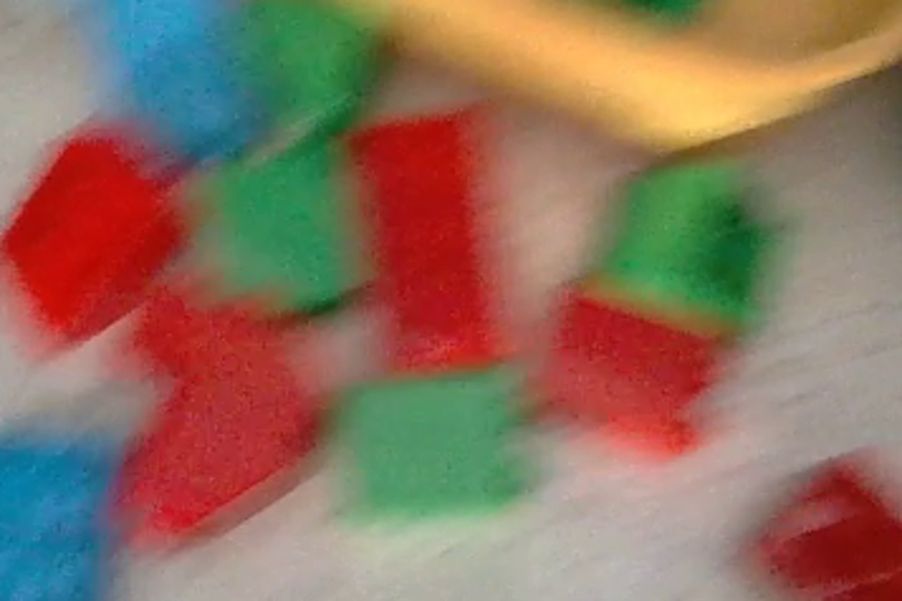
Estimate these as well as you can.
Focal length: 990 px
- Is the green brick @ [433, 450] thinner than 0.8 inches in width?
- no
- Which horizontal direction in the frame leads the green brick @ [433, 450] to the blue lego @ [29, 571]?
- left
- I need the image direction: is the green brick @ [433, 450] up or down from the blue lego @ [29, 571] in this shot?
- up
